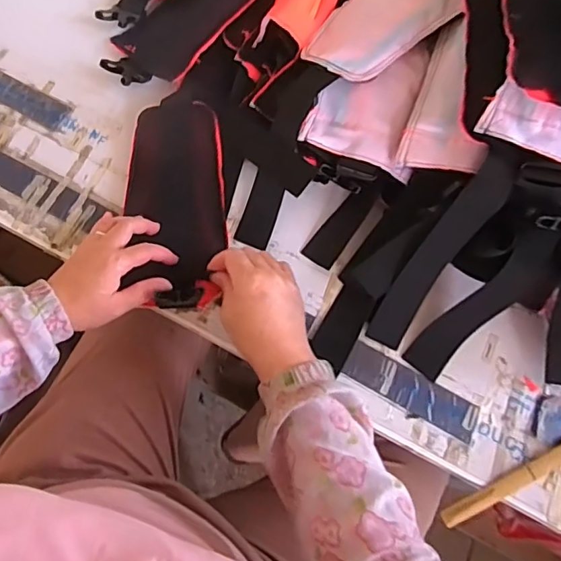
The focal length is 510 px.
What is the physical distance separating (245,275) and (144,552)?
0.23m

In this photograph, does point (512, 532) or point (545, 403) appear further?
point (512, 532)

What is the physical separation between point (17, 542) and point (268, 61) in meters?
0.54

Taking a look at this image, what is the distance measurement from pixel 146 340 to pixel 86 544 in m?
0.28

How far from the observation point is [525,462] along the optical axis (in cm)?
57.6

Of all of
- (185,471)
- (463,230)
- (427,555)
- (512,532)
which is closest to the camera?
(427,555)

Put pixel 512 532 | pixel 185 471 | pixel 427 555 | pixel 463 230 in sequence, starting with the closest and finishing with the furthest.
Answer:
pixel 427 555
pixel 463 230
pixel 512 532
pixel 185 471

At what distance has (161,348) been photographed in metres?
0.59

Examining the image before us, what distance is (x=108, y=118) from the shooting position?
1.926 ft

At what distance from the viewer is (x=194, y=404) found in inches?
51.14

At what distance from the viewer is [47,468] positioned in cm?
51.7

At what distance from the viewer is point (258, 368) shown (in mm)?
468

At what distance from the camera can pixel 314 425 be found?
43.8 cm

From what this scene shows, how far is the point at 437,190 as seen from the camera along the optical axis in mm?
567

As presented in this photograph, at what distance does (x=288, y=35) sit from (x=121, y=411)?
466 mm

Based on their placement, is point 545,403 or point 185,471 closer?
point 545,403

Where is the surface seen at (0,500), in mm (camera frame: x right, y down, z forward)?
(-181, 140, 317)

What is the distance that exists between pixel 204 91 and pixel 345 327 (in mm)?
312

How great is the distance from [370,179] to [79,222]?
31.9 centimetres

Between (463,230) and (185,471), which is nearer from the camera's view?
(463,230)

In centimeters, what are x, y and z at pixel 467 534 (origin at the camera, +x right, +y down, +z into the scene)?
(36.7, 52.3, 127.6)

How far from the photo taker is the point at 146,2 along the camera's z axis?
2.075 ft

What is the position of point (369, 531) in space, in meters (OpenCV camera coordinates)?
(0.054, 0.173, 0.408)
